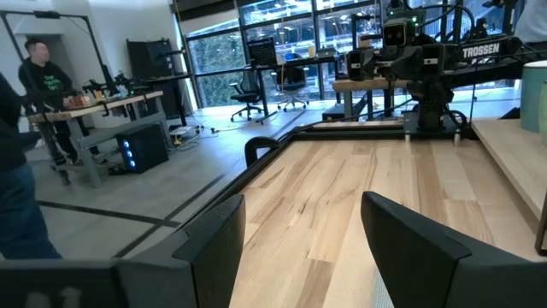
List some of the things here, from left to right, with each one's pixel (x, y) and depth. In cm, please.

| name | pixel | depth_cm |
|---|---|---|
| wooden workbench | [67, 115] | 276.0 |
| black computer tower | [142, 148] | 327.8 |
| black desk | [170, 79] | 402.7 |
| black office chair | [249, 92] | 489.1 |
| black computer monitor | [261, 52] | 430.4 |
| black office chair | [291, 80] | 470.2 |
| wooden workbench | [306, 242] | 37.5 |
| black desk | [315, 61] | 405.4 |
| black computer tower | [337, 112] | 254.1 |

